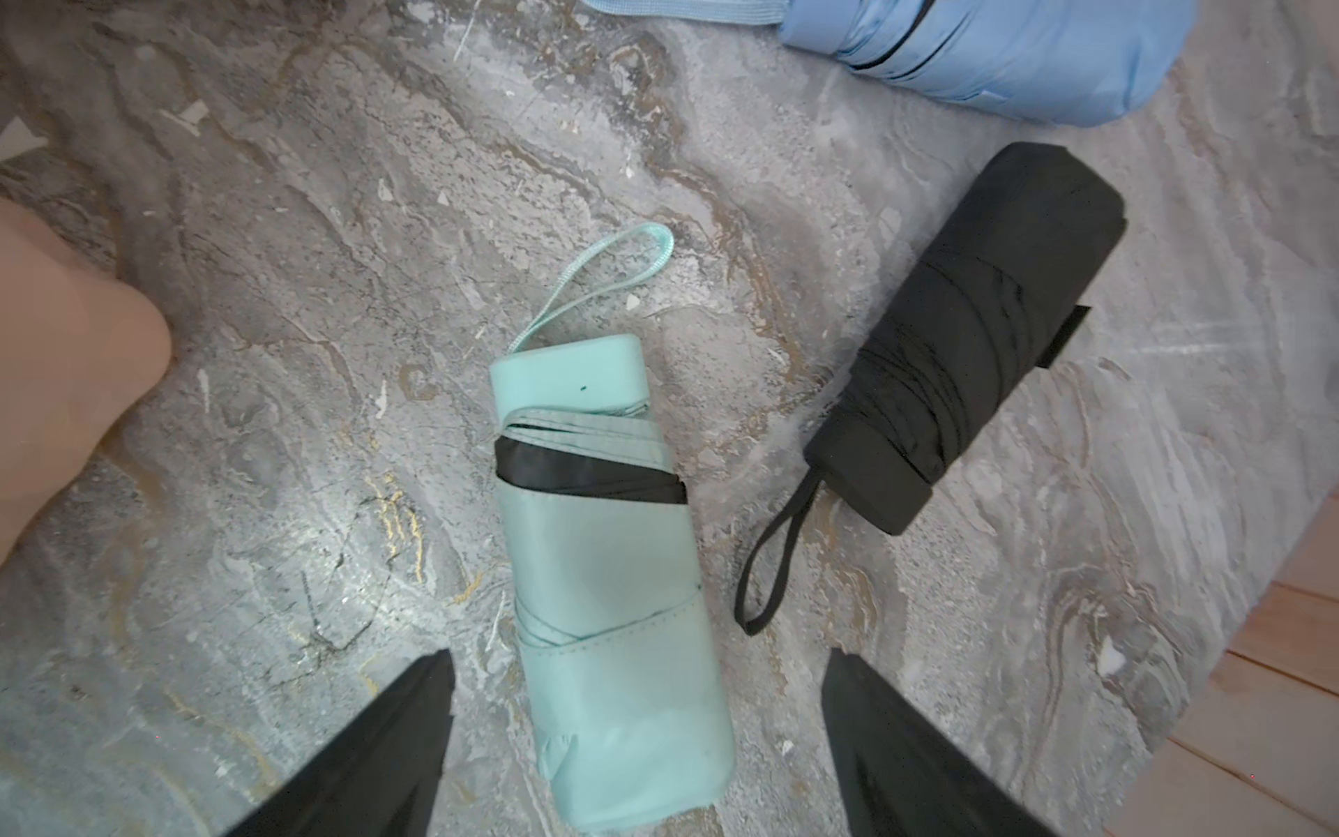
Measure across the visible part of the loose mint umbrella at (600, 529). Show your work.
Actual span ≈ 6.3 cm
Opposite edges: (506, 541), (691, 519)
Apparent span = √((691 − 506)² + (541 − 519)²) = 186 px
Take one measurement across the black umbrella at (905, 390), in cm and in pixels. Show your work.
Actual span ≈ 5.5 cm
Opposite edges: (857, 356), (972, 438)
Apparent span = √((972 − 857)² + (438 − 356)²) = 141 px
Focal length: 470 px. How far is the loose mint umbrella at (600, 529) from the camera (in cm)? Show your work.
Depth = focal length × actual span / apparent span = 470 × 6.3 / 186 = 15.9 cm
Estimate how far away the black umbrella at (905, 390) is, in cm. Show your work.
Depth = focal length × actual span / apparent span = 470 × 5.5 / 141 = 18.3 cm
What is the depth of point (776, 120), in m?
0.196
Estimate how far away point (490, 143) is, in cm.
17.4
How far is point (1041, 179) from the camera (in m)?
0.188
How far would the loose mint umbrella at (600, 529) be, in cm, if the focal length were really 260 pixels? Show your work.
Depth = focal length × actual span / apparent span = 260 × 6.3 / 186 = 8.8 cm
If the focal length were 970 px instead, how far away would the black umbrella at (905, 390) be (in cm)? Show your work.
Depth = focal length × actual span / apparent span = 970 × 5.5 / 141 = 37.8 cm
